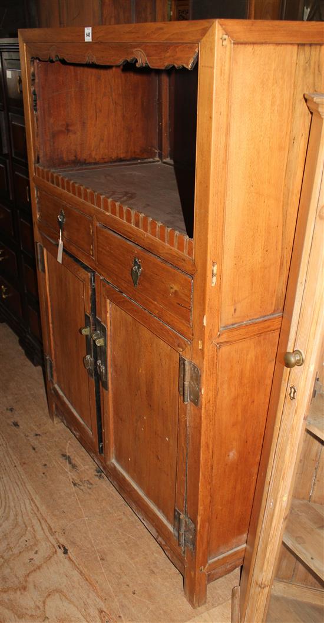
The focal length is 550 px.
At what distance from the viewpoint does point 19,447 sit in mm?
2455

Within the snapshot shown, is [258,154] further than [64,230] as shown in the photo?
No

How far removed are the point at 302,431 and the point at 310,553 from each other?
30cm

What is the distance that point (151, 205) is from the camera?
1626mm

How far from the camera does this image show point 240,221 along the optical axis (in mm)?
1248

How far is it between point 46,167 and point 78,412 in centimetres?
100

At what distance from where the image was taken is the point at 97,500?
2.16 meters

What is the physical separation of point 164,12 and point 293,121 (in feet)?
4.35

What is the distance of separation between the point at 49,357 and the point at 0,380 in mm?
620

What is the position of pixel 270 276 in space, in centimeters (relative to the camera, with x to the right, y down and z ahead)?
(27, -9, 136)

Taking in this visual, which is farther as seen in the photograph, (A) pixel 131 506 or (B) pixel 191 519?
(A) pixel 131 506

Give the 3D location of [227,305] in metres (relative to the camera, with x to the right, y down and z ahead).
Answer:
(0.16, -0.02, 1.33)

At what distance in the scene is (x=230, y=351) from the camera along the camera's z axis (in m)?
1.40

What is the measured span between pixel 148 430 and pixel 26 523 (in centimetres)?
68

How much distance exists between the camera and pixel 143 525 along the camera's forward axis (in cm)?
206

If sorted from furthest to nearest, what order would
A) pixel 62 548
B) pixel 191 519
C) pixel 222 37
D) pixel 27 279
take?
pixel 27 279, pixel 62 548, pixel 191 519, pixel 222 37

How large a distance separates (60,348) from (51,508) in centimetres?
65

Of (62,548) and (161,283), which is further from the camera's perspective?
(62,548)

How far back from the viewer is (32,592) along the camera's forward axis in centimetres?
178

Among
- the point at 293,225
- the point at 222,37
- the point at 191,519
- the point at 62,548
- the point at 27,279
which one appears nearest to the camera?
the point at 222,37

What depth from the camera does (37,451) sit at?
7.97 ft

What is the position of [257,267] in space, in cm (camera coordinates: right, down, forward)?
(23, -11, 133)

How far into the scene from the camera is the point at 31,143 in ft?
6.88
